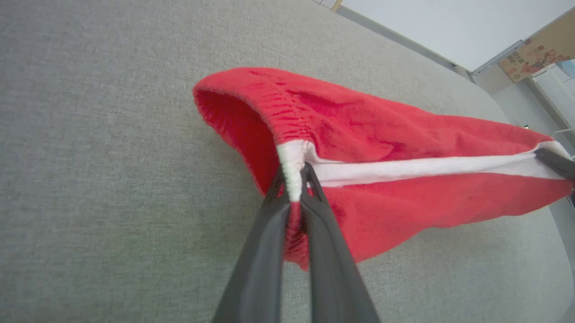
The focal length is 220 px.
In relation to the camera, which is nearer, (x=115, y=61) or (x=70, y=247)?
(x=70, y=247)

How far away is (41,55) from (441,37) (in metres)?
1.485

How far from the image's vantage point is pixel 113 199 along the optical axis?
0.121m

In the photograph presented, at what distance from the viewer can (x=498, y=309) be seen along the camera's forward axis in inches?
9.12

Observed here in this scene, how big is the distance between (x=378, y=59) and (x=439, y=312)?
304mm

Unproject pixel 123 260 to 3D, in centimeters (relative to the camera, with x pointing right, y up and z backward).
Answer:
(-8.6, -5.7, -11.4)

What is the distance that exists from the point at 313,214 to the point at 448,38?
4.860ft

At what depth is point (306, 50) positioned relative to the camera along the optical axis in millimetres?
246

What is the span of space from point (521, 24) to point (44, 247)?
176.5 cm

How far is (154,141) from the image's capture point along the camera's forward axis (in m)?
0.141

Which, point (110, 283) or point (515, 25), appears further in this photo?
point (515, 25)

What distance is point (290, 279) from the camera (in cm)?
14.6

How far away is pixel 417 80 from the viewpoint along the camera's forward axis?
13.23 inches

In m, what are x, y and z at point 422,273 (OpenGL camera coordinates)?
(0.127, -0.112, -0.199)

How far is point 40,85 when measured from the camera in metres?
0.125

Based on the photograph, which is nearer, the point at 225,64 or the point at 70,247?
the point at 70,247

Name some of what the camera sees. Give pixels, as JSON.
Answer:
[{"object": "waistband", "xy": [288, 107]}]

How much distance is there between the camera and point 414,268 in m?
0.196
